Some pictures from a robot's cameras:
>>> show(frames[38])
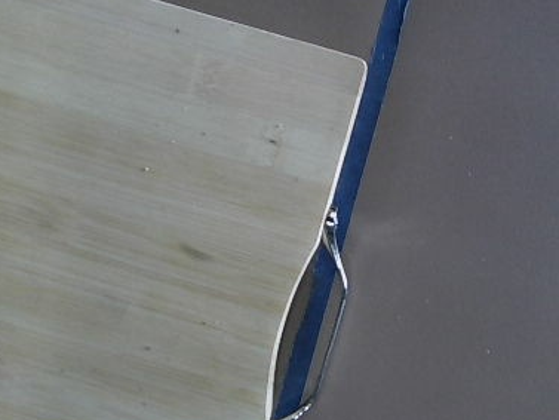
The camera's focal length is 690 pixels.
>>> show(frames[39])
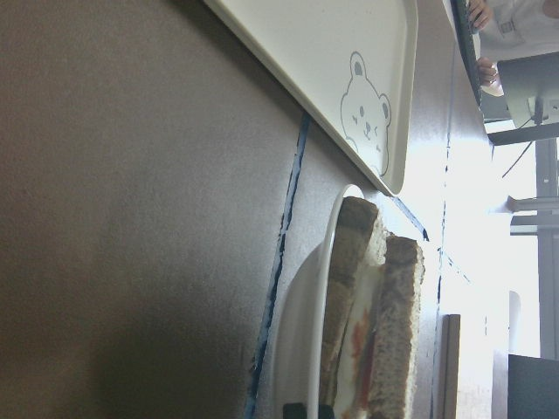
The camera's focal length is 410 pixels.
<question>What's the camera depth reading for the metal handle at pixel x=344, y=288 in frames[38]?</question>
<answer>From the lens, the metal handle at pixel x=344, y=288 in frames[38] is about 12.1 in away.</answer>
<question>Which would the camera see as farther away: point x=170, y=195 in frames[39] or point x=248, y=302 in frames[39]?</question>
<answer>Of point x=170, y=195 in frames[39] and point x=248, y=302 in frames[39], the one farther from the camera is point x=248, y=302 in frames[39].</answer>
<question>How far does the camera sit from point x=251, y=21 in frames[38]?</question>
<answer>Point x=251, y=21 in frames[38] lies at roughly 12.0 in from the camera.</answer>
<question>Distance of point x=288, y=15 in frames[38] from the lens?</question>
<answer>The distance from the camera to point x=288, y=15 in frames[38] comes out to 11.9 in.</answer>
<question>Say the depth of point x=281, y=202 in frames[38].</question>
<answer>The distance from the camera to point x=281, y=202 in frames[38] is 11.8 in.</answer>
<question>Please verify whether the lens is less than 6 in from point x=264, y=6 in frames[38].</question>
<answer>no</answer>
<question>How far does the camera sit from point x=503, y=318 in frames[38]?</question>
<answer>The image puts point x=503, y=318 in frames[38] at a depth of 11.8 in.</answer>
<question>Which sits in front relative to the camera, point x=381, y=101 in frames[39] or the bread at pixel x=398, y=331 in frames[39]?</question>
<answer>Depth-wise, of point x=381, y=101 in frames[39] and the bread at pixel x=398, y=331 in frames[39], the nearer is the bread at pixel x=398, y=331 in frames[39].</answer>
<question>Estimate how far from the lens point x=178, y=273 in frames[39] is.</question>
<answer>Looking through the camera, point x=178, y=273 in frames[39] is about 7.7 in away.</answer>
